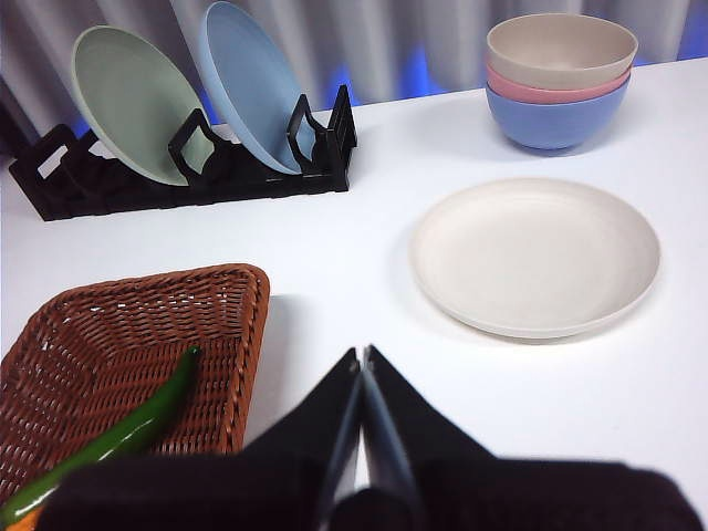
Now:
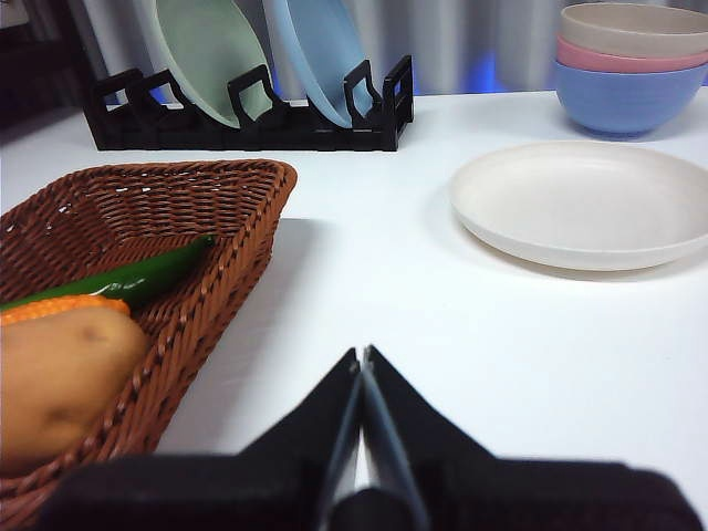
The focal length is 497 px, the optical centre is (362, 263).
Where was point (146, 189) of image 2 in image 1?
[121, 305]
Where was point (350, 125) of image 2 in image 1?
[299, 172]
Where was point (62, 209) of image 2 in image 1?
[45, 346]
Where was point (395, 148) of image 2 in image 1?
[346, 187]
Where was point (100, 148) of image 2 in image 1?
[46, 219]
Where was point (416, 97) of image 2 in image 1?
[355, 113]
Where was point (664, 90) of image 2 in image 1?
[590, 113]
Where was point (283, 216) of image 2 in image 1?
hidden
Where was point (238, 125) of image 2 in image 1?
[186, 183]
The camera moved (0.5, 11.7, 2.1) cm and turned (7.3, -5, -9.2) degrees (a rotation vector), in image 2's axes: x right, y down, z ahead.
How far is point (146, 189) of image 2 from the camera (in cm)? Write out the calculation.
In image 1: (121, 305)
Lens distortion: small
With the camera's turn undone = (121, 305) rotated by (-7.3, 5, 9.2) degrees = (161, 332)
Parallax in y = 332 − 189 = 143 px
Pixels from centre = 332 − 263 = 69 px
Depth = (focal length × move down − pixels from centre × move ahead) ÷ parallax = (497 × 11.7 − 69 × 2.1) ÷ 143 = (5814.9 − 144.9) ÷ 143 = 5670 ÷ 143 = 39.7 cm
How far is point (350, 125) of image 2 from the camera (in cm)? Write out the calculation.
In image 1: (299, 172)
Lens distortion: small
With the camera's turn undone = (299, 172) rotated by (-7.3, 5, 9.2) degrees = (353, 231)
Parallax in y = 231 − 125 = 106 px
Pixels from centre = 231 − 263 = -32 px
Depth = (focal length × move down − pixels from centre × move ahead) ÷ parallax = (497 × 11.7 − (-32) × 2.1) ÷ 106 = (5814.9 − (-67.2)) ÷ 106 = 5882.1 ÷ 106 = 55.5 cm
